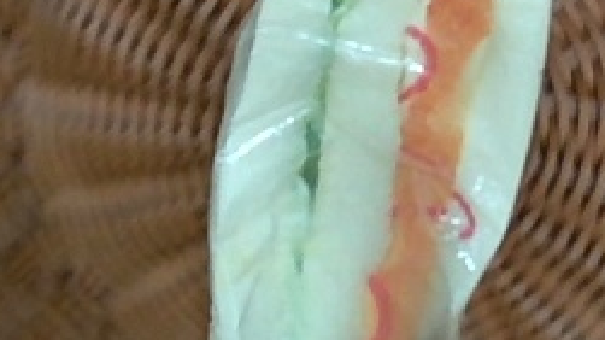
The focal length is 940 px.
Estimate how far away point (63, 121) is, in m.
0.254
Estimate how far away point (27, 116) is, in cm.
25.4
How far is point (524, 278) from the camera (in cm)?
25.2
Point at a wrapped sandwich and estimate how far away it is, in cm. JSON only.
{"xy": [391, 160], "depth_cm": 14.6}
